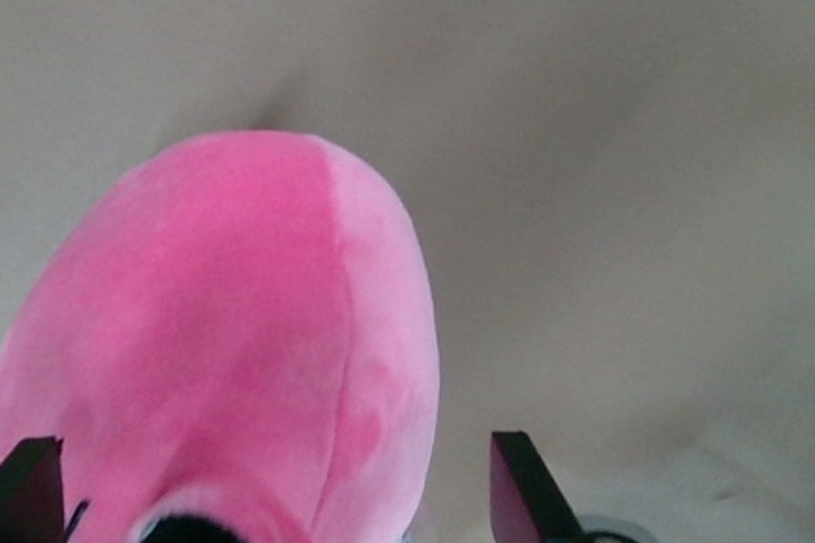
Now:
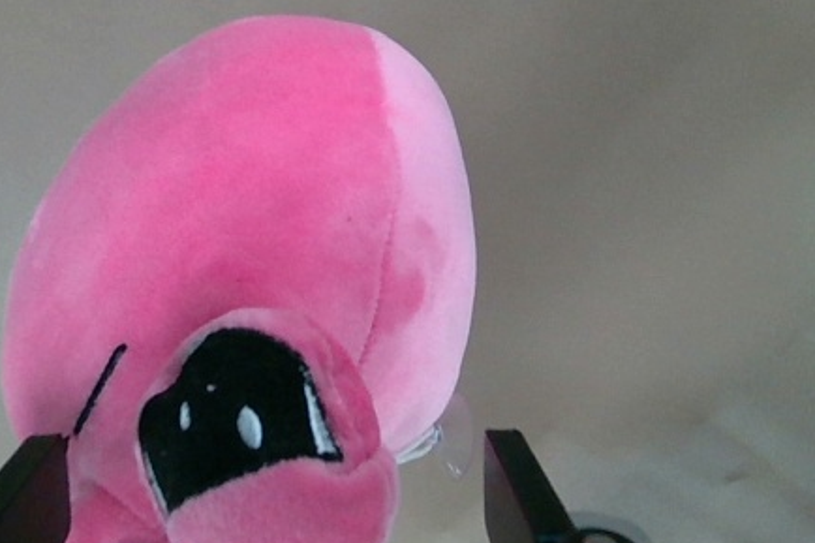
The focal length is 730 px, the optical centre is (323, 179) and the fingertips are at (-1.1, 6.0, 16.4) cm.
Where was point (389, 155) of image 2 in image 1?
[341, 298]
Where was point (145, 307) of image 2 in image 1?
[106, 464]
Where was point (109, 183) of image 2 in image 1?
[70, 329]
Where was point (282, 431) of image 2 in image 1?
out of view
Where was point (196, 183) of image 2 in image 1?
[151, 338]
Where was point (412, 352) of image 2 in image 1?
[370, 489]
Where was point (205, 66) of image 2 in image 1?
[161, 202]
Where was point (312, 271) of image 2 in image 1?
[266, 429]
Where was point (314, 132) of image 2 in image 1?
[266, 279]
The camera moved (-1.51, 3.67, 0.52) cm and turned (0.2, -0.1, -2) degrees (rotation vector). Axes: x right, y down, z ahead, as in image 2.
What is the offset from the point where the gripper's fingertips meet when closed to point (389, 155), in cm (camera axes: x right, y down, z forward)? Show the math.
Same point in image 1: (341, 298)
Lens distortion: small
With the camera's turn undone = (341, 298) rotated by (-0.2, 0.1, 2) degrees = (338, 301)
Parallax in y = 301 − 155 = 146 px
Pixels from centre = 301 − 179 = 122 px
Depth = (focal length × move down − pixels from centre × move ahead) / parallax = (730 × 3.67 − 122 × 0.52) / 146 = (2679.1 − 63.44) / 146 = 2615.66 / 146 = 17.9 cm
Right of the camera = (x − centre x) × depth / focal length = (389 − 323) × 17.9 / 730 = 1.6 cm
Down from the camera = (y − centre y) × depth / focal length = (155 − 179) × 17.9 / 730 = -0.6 cm
From the fingertips = (right, down, depth) − fingertips = (1.6, -0.6, 17.9) − (-1.1, 6.0, 16.4) = (2.7, -6.6, 1.5) cm
Is that point where the fingertips would close? no
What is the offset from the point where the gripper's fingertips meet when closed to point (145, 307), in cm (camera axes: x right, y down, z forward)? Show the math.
Same point in image 1: (106, 464)
Lens distortion: small
With the camera's turn undone = (106, 464) rotated by (-0.2, 0.1, 2) degrees = (97, 459)
Parallax in y = 459 − 307 = 152 px
Pixels from centre = 459 − 179 = 280 px
Depth = (focal length × move down − pixels from centre × move ahead) / parallax = (730 × 3.67 − 280 × 0.52) / 152 = (2679.1 − 145.6) / 152 = 2533.5 / 152 = 16.7 cm
Right of the camera = (x − centre x) × depth / focal length = (145 − 323) × 16.7 / 730 = -4.1 cm
Down from the camera = (y − centre y) × depth / focal length = (307 − 179) × 16.7 / 730 = 2.9 cm
From the fingertips = (right, down, depth) − fingertips = (-4.1, 2.9, 16.7) − (-1.1, 6.0, 16.4) = (-3.0, -3.1, 0.3) cm
Is that point where the fingertips would close? no
